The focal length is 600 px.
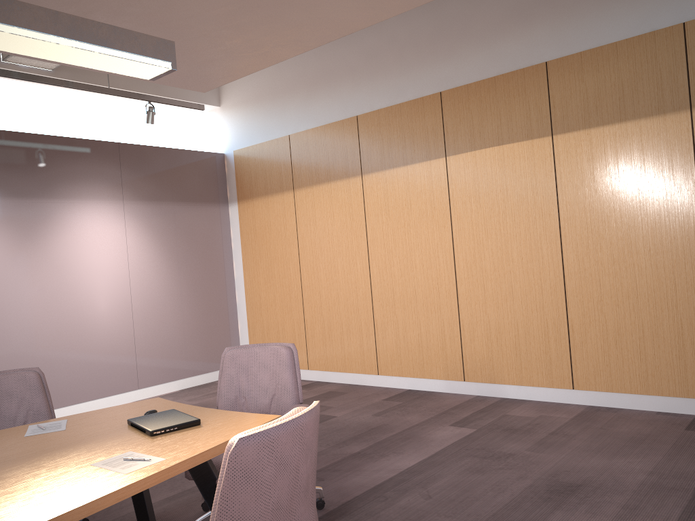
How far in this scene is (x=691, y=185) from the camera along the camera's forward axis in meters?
4.64

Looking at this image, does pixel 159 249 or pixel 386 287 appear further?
pixel 159 249

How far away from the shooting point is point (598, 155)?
5.08 metres

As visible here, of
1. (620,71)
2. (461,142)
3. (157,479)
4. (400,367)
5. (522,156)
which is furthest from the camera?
(400,367)

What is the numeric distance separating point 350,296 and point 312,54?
2.90m

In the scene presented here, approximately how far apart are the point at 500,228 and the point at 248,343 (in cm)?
397

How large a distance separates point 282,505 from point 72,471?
2.77 feet

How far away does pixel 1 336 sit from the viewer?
5973mm

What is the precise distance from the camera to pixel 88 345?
664 centimetres

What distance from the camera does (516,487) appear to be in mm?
3576

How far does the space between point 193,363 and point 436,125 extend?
4221 mm

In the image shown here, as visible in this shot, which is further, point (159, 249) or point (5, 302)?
point (159, 249)

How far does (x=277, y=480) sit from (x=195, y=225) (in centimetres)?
635

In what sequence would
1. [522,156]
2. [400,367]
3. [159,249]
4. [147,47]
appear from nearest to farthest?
1. [147,47]
2. [522,156]
3. [400,367]
4. [159,249]

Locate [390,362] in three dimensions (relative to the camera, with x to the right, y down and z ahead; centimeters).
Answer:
(47, 112, 660)

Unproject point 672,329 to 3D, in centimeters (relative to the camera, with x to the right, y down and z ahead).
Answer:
(258, 55, 478)

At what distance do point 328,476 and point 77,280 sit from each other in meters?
4.02

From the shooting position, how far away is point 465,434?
470 centimetres

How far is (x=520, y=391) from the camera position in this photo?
565 centimetres

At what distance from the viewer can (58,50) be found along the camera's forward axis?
2515mm

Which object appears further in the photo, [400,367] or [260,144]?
[260,144]

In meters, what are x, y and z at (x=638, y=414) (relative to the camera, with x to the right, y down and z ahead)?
(2.35, 1.24, 4.86)

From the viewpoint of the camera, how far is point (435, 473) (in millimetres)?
3907
